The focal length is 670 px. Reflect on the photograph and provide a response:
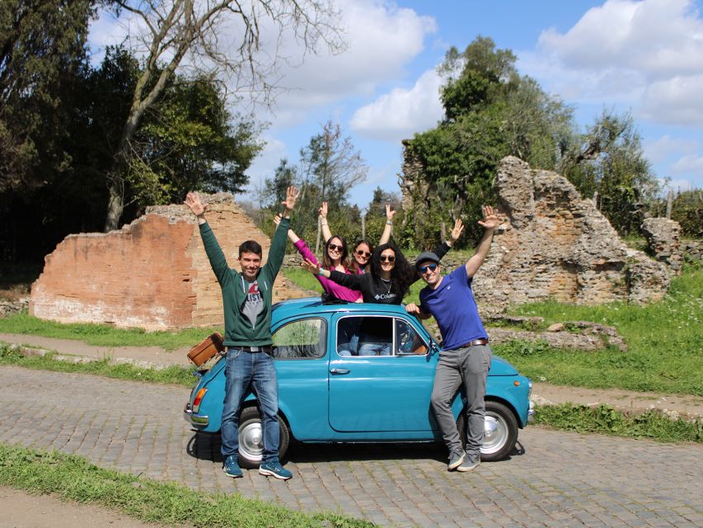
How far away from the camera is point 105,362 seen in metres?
11.6

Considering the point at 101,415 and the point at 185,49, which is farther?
the point at 185,49

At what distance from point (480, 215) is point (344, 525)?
27.1 metres

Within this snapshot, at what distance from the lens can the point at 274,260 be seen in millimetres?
6175

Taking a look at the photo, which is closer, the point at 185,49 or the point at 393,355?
the point at 393,355

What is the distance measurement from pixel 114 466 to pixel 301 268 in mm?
23798

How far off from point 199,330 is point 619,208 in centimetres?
1574

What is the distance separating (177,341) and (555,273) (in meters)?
9.38

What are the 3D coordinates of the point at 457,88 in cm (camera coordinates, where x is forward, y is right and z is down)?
(4256, 673, -1109)

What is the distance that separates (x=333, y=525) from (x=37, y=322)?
15593mm

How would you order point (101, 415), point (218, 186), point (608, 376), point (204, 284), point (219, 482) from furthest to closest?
1. point (218, 186)
2. point (204, 284)
3. point (608, 376)
4. point (101, 415)
5. point (219, 482)

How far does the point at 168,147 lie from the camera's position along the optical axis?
27265 mm

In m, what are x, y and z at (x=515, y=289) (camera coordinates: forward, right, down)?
(17.12, 4.17, 0.66)

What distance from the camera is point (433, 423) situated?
630cm

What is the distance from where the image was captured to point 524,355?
11633mm

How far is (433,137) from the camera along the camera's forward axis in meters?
36.6

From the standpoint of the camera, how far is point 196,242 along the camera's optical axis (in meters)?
16.4

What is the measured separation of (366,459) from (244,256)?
7.64 ft

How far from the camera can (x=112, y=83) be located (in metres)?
27.0

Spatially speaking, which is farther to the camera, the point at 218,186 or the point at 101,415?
the point at 218,186

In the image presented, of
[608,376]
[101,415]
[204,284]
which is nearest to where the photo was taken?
[101,415]

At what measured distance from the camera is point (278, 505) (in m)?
5.16

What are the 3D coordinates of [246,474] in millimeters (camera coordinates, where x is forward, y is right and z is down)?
(6023, -949, 1895)
